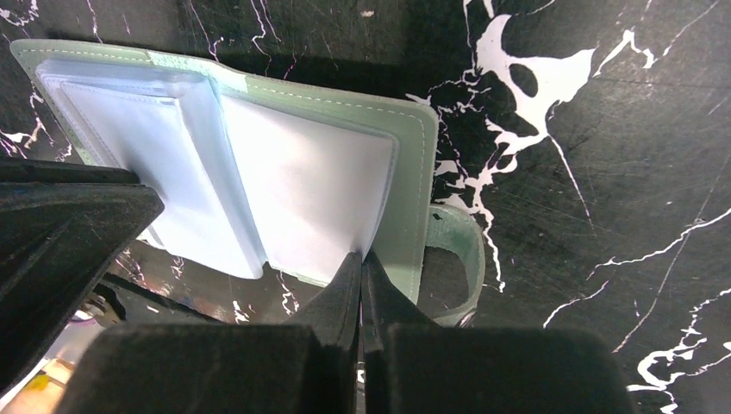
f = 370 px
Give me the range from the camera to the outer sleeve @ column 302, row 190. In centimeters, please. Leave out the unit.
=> 13.5
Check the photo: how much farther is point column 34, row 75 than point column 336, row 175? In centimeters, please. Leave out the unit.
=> 3.0
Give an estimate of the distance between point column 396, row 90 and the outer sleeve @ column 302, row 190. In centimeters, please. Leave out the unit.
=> 5.0
